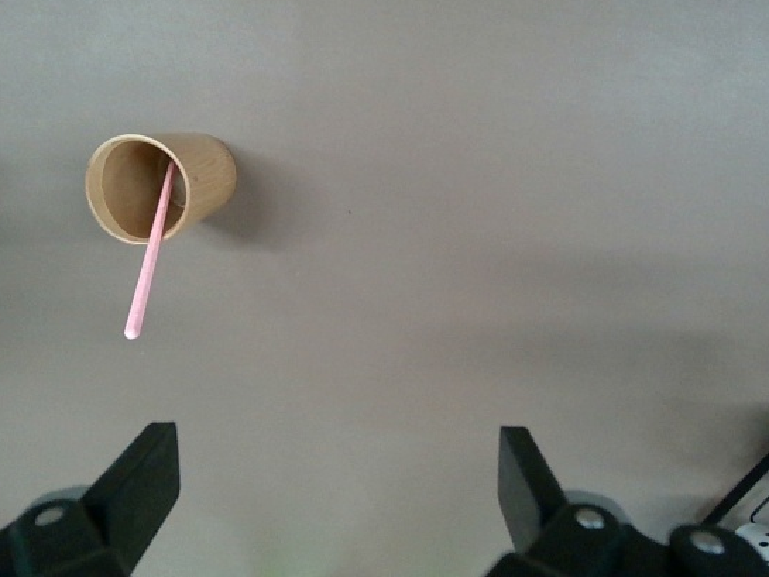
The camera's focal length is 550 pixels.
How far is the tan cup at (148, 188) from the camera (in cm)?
47.9
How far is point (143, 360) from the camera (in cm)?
56.7
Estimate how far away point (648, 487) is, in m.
0.60
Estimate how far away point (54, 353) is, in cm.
56.6
